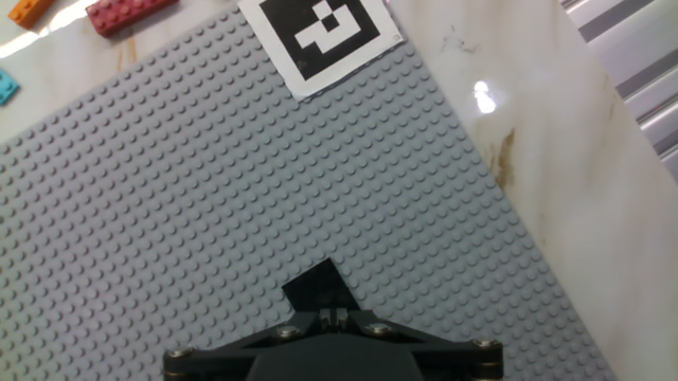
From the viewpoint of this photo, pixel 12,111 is 27 cm away.
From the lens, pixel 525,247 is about 27 cm away.
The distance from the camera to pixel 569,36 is 28 cm.
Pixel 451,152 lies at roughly 27 cm from the camera.
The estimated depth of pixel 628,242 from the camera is 27 cm.
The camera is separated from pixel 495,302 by 27 cm.
